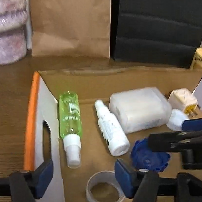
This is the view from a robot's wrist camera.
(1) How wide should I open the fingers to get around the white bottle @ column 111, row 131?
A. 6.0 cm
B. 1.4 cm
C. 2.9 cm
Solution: C
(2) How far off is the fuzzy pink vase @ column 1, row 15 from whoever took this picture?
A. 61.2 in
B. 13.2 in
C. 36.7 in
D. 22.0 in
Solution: B
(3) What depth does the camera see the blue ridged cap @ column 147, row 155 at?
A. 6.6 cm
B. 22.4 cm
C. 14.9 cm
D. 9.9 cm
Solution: B
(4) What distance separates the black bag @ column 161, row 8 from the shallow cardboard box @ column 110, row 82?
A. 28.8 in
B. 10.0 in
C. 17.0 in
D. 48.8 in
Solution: B
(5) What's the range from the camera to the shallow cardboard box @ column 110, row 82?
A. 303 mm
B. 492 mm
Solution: A
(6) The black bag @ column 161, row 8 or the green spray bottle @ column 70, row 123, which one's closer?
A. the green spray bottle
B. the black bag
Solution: A
